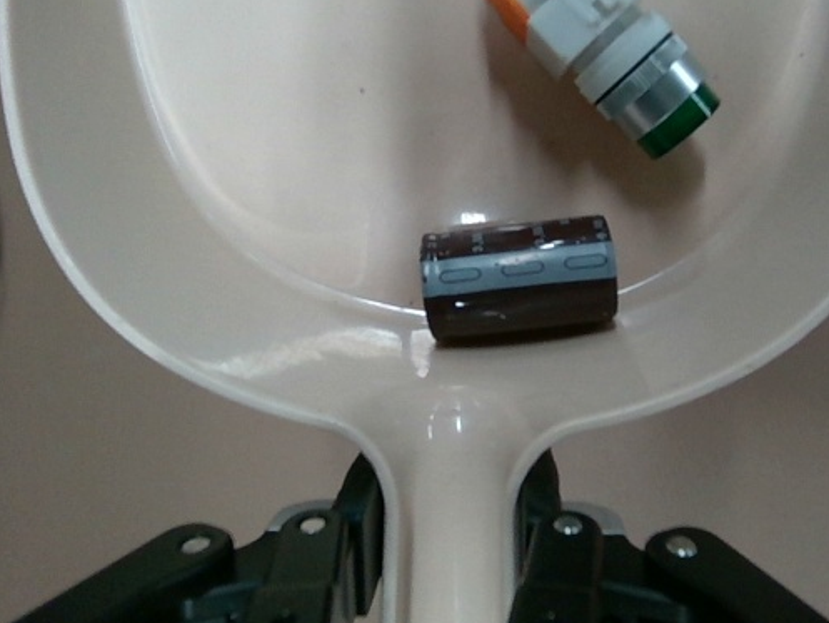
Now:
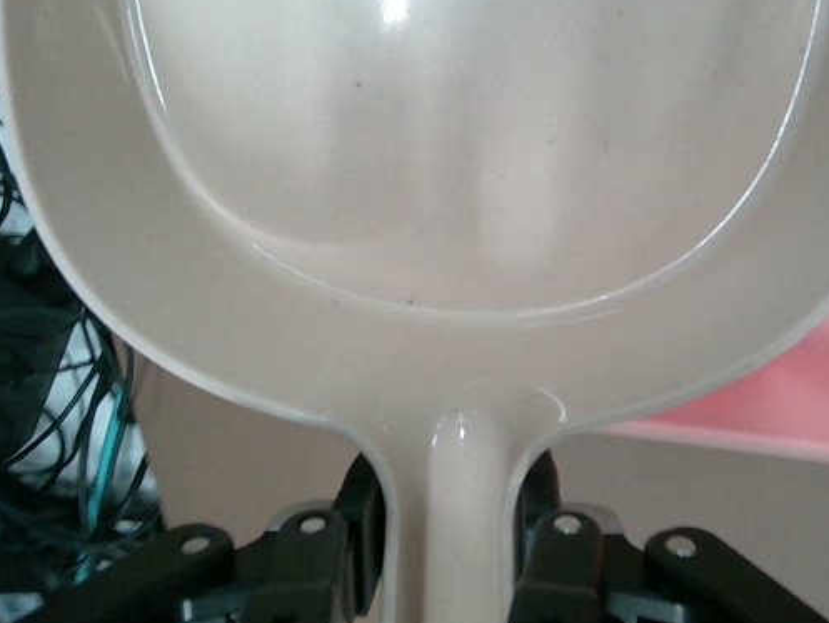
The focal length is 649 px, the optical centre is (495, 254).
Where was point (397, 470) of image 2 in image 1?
moved
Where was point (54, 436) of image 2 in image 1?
out of view
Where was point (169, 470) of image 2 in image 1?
out of view
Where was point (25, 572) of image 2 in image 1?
out of view
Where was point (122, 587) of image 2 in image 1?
on the gripper
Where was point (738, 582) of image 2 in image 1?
on the gripper
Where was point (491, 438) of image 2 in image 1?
moved
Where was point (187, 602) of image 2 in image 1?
on the gripper
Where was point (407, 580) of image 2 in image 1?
moved
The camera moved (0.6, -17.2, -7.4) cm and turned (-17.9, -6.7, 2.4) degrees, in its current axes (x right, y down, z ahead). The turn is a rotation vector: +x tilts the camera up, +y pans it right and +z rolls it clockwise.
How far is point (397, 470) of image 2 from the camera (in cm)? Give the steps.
Same point in image 1: it moved, so can't triangulate
Depth by eye ≈ 13.5 cm
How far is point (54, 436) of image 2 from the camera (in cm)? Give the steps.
Same point in image 1: out of view, so can't triangulate
Depth by eye ≈ 52.3 cm
